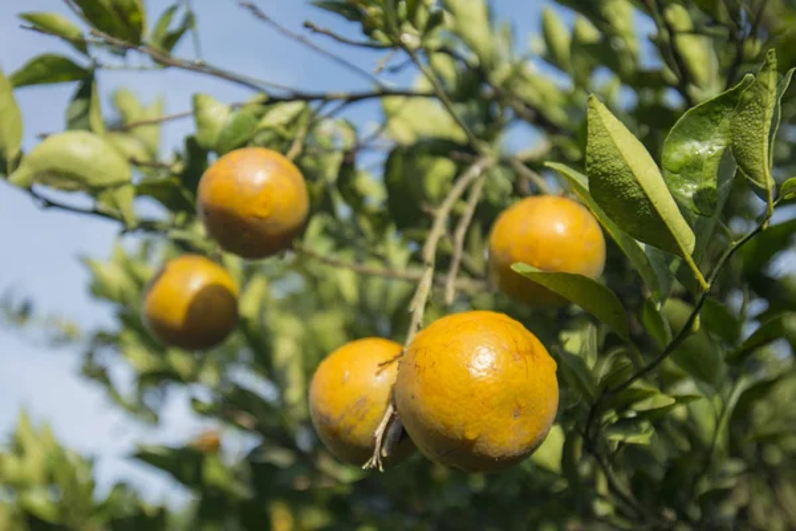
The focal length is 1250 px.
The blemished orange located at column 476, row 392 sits 0.543 m from the camera.
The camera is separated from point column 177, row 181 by 0.780 m.
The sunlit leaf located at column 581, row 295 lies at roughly 0.569 m from the camera.
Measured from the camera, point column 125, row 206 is 0.774 m away.
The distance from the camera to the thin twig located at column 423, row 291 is 0.616 m.
